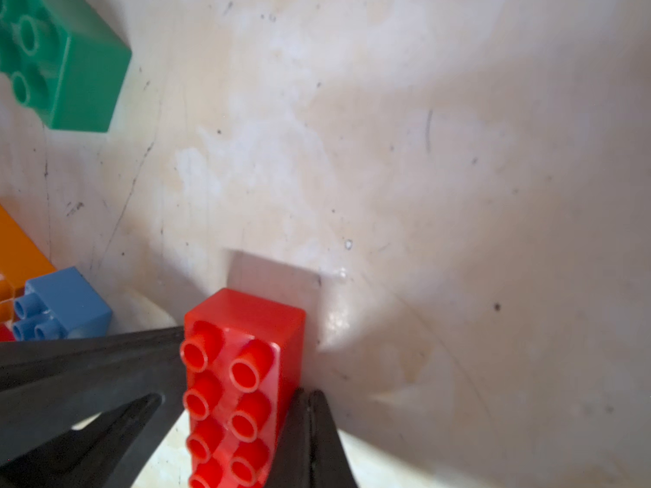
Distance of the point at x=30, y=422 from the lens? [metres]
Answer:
0.068 metres
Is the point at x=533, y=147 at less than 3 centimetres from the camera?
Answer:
No
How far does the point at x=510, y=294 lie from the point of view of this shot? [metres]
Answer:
0.074 metres
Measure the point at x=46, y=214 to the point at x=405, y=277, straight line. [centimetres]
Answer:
17.3 centimetres
